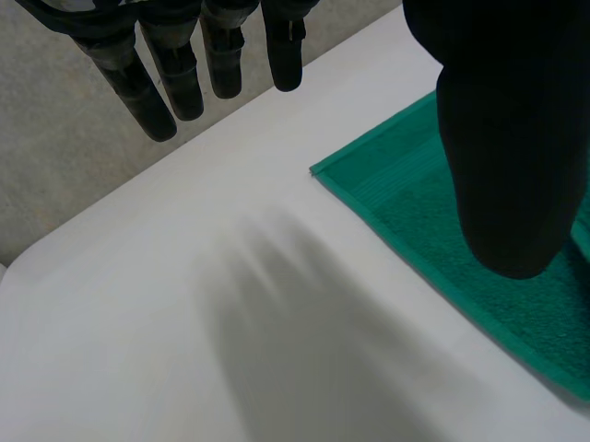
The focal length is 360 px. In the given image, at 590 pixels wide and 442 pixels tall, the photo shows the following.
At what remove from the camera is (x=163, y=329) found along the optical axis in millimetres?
265

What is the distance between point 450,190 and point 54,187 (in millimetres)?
562

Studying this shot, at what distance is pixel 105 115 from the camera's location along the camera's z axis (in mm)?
541

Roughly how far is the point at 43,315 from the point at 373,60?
0.51 meters

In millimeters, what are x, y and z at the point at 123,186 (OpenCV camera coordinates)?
(-276, -60, 578)

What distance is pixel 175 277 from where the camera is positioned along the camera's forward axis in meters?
0.31

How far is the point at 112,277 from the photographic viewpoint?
35.5 centimetres

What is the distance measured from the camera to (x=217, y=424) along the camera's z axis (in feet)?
0.62

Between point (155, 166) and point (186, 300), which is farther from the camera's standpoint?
point (155, 166)

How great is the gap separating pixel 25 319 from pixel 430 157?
0.42 meters

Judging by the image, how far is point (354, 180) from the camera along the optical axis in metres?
0.30

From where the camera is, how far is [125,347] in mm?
266

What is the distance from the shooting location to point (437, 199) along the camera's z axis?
9.94 inches

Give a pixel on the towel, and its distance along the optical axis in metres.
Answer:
[406, 176], 0.281 metres

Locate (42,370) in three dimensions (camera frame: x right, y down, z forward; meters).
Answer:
(-0.204, 0.118, 0.289)

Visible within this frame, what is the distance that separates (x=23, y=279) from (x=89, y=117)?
24.5 centimetres

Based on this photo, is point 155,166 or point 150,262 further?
point 155,166

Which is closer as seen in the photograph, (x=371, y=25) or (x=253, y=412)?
(x=253, y=412)

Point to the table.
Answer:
(230, 322)
